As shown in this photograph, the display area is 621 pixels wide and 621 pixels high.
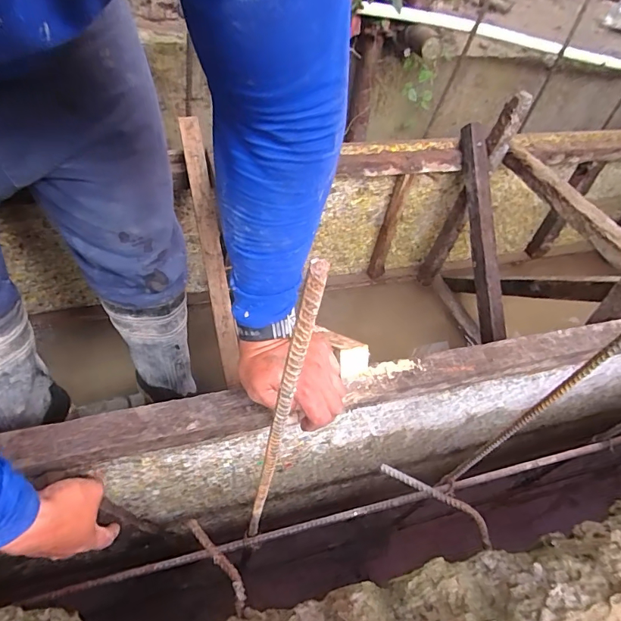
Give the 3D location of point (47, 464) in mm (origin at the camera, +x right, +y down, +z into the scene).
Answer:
(-290, 170, 461)

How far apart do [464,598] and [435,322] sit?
38.74 inches

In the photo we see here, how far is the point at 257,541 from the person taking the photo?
56.2cm

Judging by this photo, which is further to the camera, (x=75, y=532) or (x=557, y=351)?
(x=557, y=351)

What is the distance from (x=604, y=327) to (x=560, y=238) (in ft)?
2.918

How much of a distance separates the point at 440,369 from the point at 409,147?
619 millimetres

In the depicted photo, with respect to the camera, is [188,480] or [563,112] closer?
[188,480]

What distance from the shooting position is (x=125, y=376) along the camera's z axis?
1084 millimetres

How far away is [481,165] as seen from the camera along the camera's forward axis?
1.006m

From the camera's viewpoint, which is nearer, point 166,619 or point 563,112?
point 166,619

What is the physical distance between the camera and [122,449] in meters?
0.480

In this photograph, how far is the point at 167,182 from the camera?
61.5 cm

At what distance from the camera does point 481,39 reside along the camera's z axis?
105.6 centimetres

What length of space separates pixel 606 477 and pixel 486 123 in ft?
3.010

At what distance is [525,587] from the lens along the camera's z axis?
1.358 feet

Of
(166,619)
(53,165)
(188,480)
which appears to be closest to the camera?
(53,165)

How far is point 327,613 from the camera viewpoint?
0.408 meters

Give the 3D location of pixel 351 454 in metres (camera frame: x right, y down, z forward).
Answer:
(0.065, 0.234, 0.698)

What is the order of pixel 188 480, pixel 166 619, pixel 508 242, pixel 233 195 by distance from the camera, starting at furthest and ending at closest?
pixel 508 242
pixel 166 619
pixel 188 480
pixel 233 195

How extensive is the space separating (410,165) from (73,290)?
2.815 feet

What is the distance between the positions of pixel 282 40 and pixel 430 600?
49.5 centimetres

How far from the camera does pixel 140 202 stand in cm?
57.8

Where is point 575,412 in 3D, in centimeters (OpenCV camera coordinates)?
(52.7, 20.4, 87.5)
